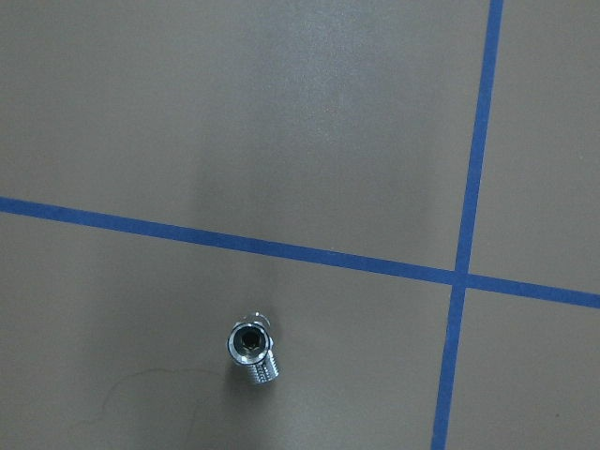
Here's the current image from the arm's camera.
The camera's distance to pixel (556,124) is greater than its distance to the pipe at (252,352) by 62 millimeters.
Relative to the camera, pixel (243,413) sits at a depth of 299 millimeters.
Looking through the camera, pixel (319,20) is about 318 millimeters away.
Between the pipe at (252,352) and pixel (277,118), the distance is 163 millimeters.
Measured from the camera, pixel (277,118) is 313 millimeters away.
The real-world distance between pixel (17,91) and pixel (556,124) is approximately 392 millimeters.
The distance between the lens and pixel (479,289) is 308 millimeters.
